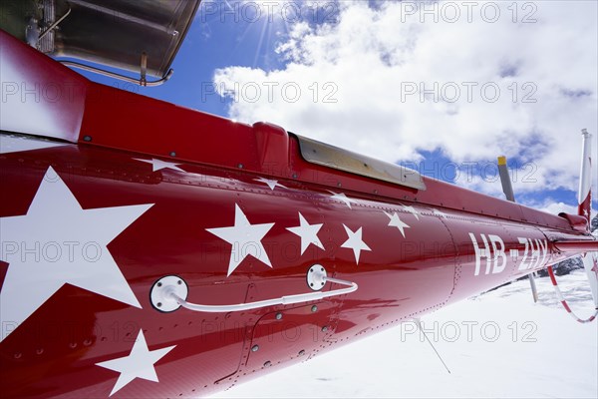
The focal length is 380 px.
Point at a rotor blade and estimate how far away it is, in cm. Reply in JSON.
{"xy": [512, 199], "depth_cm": 433.2}
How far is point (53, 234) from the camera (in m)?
1.016
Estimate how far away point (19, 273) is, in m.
0.970
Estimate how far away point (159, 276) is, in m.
1.139
